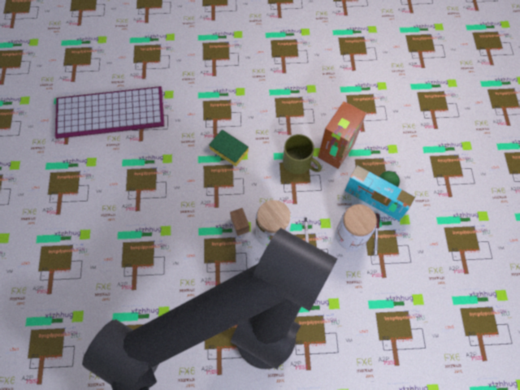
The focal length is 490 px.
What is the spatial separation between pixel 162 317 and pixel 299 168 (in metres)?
0.55

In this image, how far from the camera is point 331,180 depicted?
132.1 cm

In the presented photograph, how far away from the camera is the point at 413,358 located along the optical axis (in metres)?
1.15

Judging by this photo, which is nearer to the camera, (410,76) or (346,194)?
(346,194)

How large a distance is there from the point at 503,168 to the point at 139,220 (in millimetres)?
987

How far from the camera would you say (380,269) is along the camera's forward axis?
1230 mm

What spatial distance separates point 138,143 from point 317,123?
503 millimetres

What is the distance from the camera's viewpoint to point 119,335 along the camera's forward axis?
95.0cm

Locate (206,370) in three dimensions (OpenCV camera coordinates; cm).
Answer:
(-12.3, 40.8, 113.9)

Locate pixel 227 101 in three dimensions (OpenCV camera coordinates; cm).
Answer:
(-9.5, -26.8, 141.3)

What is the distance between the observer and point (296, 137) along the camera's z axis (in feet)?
4.24

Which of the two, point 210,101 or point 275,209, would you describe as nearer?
point 275,209

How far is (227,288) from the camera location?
884 millimetres

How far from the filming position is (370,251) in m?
1.25

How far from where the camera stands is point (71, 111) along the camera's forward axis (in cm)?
138.2

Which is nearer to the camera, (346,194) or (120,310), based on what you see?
(120,310)

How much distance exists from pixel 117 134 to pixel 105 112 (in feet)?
0.24
